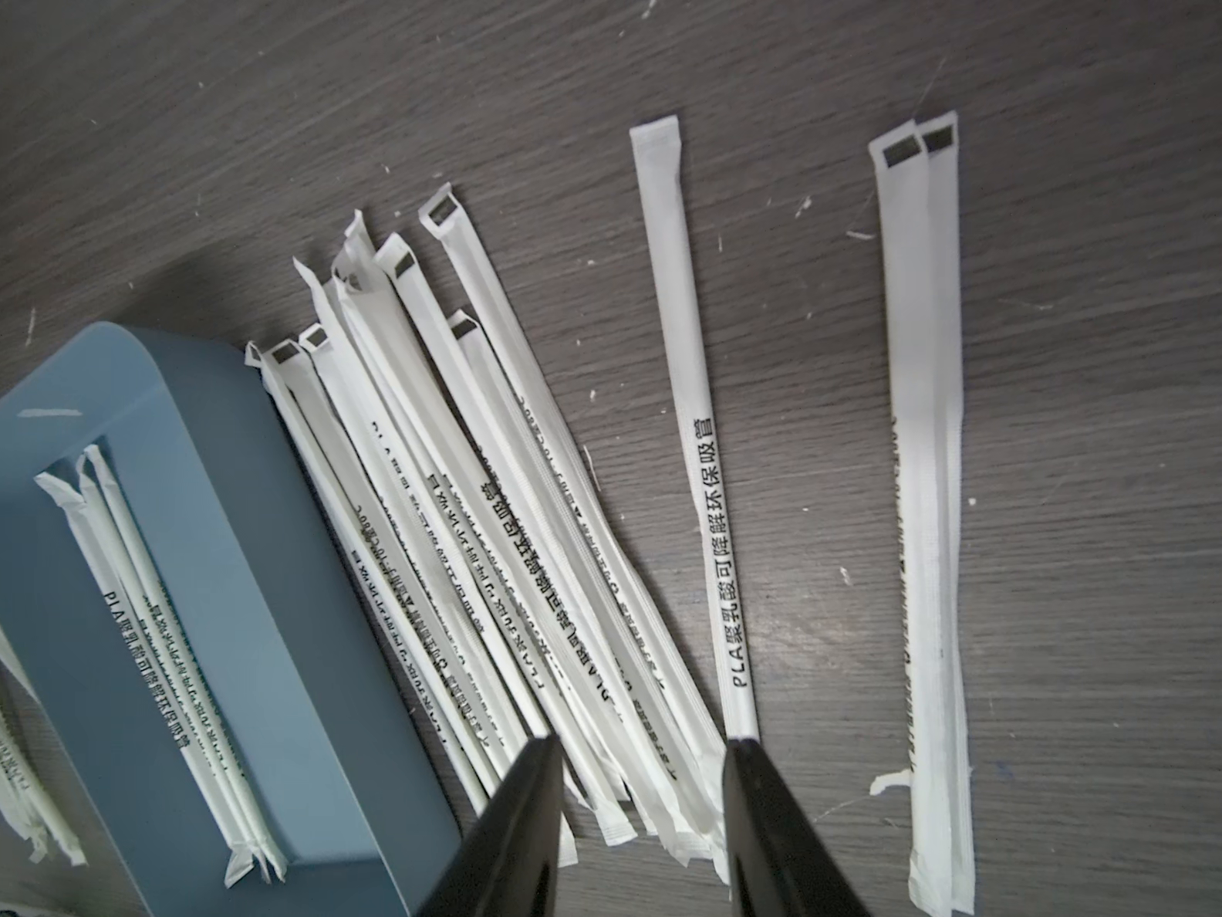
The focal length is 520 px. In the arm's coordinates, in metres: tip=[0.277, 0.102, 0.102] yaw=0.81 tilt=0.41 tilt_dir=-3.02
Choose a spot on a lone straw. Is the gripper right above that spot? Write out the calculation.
Lone straw: at (709, 512)
Spot straight below the gripper: (747, 565)
Gap right in the image ≈ -0.012 m
Gap up in the image ≈ 0.017 m
Image right, in the arm's axes = (cos(yaw), sin(yaw)) = (cos(0.81), sin(0.81)) = (0.689, 0.724)
Image up, in the arm's axes = (-sin(yaw), cos(yaw)) = (-0.724, 0.689)
Move = gap right × image right + gap up × image up = -0.012 × (0.689, 0.724) + 0.017 × (-0.724, 0.689) = (-0.021, 0.003) m
New position = tip + move = (0.277, 0.102) + (-0.021, 0.003) = (0.256, 0.105) m
Length of the move = √((-0.021)² + 0.003²) = 0.021 m
Lined up (within 0.02 m)? 0.021 ≥ 0.02, so no
